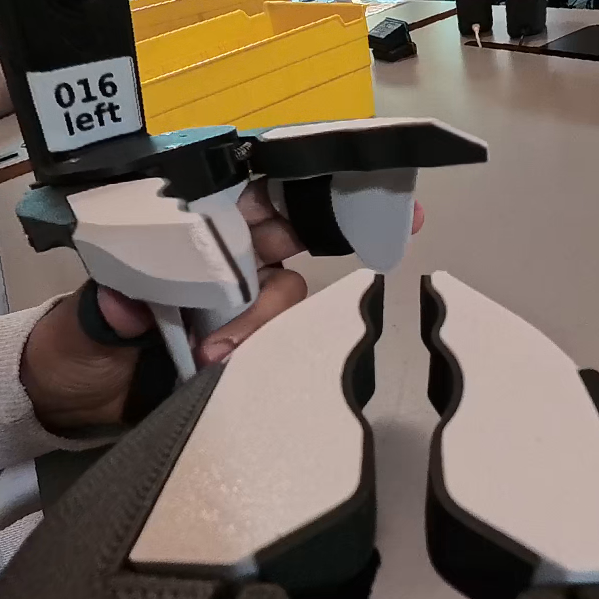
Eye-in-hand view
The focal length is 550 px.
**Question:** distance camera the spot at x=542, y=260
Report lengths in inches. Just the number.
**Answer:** 11.7

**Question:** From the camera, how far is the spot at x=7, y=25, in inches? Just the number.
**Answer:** 8.1

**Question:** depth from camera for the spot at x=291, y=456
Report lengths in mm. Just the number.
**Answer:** 80

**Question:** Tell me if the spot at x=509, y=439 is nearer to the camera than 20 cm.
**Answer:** yes

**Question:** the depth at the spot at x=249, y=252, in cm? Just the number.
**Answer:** 21.1

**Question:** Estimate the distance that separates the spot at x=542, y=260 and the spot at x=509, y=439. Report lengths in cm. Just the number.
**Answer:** 25.1

